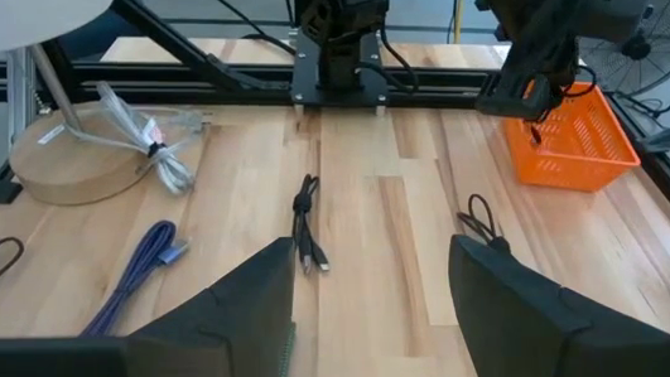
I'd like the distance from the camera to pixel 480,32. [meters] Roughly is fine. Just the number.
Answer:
2.58
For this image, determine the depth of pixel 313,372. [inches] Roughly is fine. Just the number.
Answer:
12
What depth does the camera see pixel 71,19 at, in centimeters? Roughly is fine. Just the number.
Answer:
32
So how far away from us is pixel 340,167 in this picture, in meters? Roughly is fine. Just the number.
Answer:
0.47
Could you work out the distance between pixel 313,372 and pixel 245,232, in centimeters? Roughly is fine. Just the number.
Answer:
15
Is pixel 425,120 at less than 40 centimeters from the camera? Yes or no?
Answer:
No.
